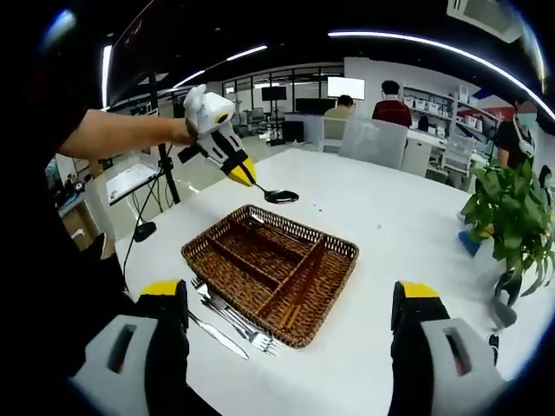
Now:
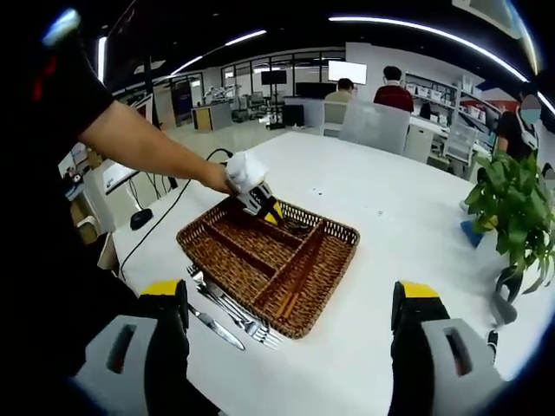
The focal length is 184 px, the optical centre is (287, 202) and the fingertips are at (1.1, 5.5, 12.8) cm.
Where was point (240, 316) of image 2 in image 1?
[243, 327]
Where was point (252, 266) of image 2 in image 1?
[256, 279]
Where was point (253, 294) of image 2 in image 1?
[257, 306]
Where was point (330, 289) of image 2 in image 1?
[331, 301]
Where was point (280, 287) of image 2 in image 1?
[282, 299]
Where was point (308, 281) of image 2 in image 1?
[309, 293]
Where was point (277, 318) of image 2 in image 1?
[280, 329]
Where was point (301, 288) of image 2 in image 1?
[303, 300]
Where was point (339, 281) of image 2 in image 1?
[339, 293]
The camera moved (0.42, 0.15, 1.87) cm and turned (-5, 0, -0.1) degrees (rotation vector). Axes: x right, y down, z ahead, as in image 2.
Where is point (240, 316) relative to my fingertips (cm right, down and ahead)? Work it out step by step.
Same point in image 1: (243, 327)
Lens distortion: too large to triangulate
Estimated depth ≈ 28.1 cm
Right of the camera ≈ -8.7 cm
Down from the camera ≈ 20.9 cm
Offset = (right, down, depth) − fingertips = (-8.7, 20.9, 28.1) − (1.1, 5.5, 12.8) = (-9.8, 15.4, 15.3) cm
Between the fingers? no
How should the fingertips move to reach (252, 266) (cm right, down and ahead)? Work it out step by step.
Same point in image 1: (256, 279)
Lens distortion: small
Without the rotation = (256, 279) rotated by (5, 0, 0.1) degrees = (257, 261)
Shift in x = 257 − 252 = 5 px, too small to triangulate
Estimated depth ≈ 36.2 cm
Right of the camera ≈ -7.3 cm
Down from the camera ≈ 13.4 cm
Offset = (right, down, depth) − fingertips = (-7.3, 13.4, 36.2) − (1.1, 5.5, 12.8) = (-8.4, 7.9, 23.4) cm
Between the fingers? no
